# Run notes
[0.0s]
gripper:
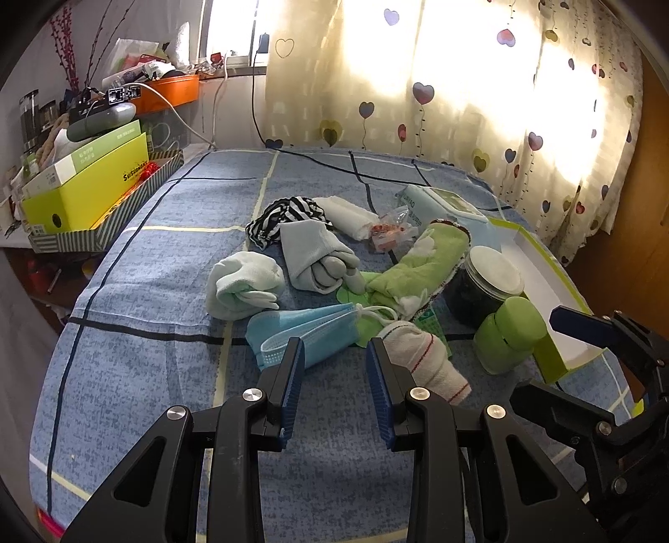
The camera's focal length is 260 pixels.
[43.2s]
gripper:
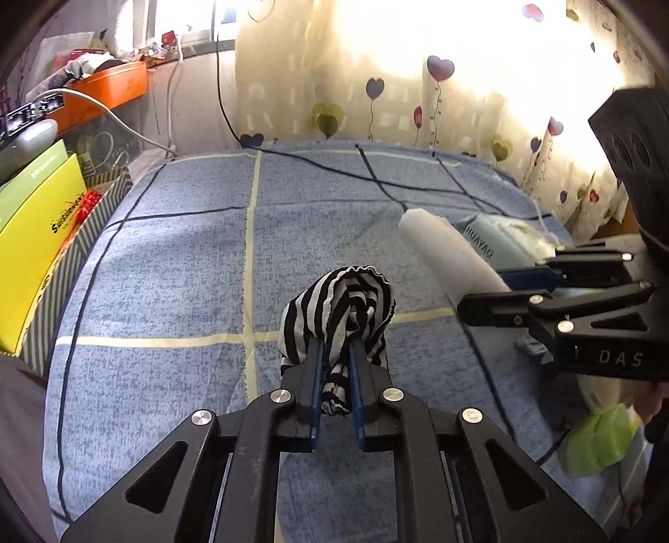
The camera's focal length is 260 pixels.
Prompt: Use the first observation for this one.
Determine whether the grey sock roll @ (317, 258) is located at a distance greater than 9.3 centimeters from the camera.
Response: Yes

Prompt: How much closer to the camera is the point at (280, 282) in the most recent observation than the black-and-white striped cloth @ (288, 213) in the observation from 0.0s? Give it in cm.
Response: 5.1 centimeters

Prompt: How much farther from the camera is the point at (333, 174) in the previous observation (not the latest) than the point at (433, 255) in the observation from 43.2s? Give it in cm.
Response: 32.7 centimeters

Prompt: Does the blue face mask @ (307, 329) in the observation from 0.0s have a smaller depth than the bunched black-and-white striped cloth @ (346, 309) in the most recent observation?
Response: No

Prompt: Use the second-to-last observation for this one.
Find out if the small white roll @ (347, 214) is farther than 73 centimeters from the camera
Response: No

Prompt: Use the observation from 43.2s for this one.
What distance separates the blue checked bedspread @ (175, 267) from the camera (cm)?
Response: 19.5 centimeters

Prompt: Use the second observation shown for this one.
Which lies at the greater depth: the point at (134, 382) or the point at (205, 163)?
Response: The point at (205, 163)

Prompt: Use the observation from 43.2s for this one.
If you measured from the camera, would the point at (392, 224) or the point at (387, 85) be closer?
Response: The point at (392, 224)

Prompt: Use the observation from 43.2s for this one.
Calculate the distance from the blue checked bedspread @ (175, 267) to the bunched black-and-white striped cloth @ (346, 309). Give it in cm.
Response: 16.3 centimeters

